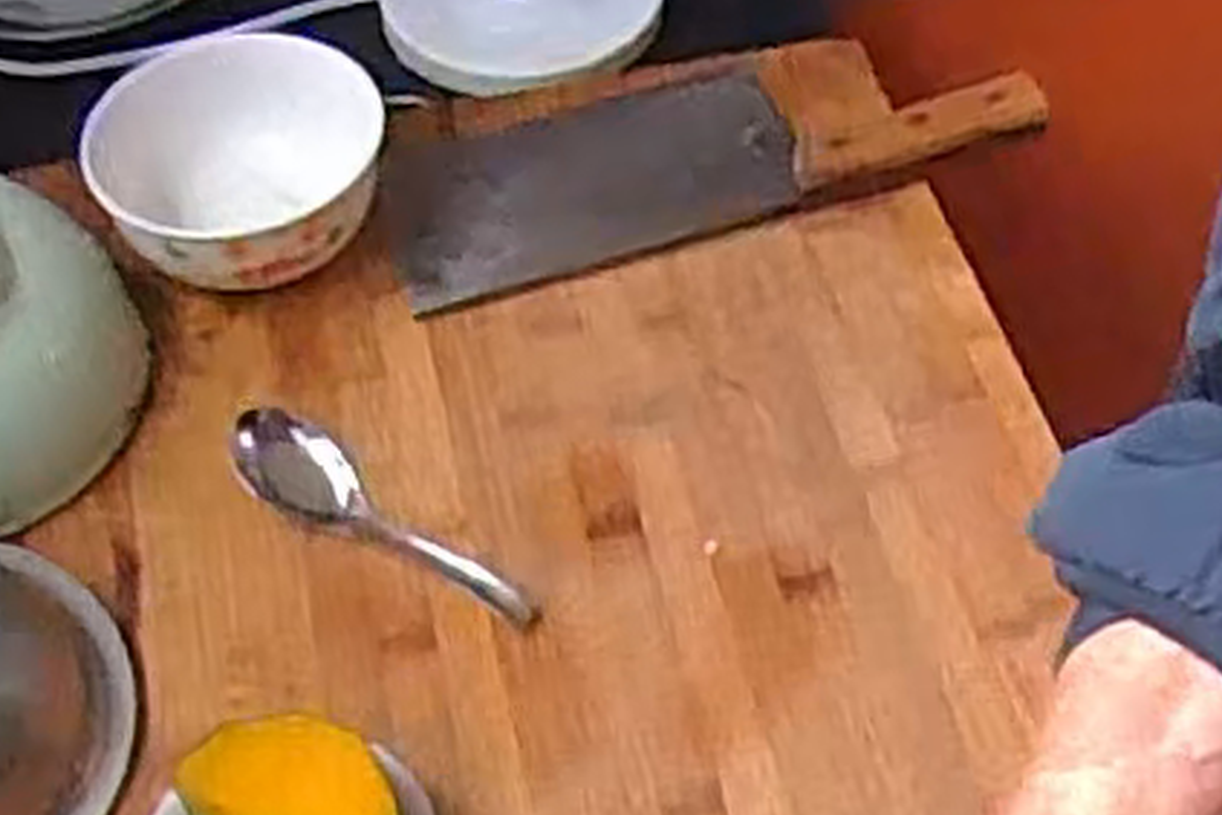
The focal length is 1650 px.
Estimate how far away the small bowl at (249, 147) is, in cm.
71.0
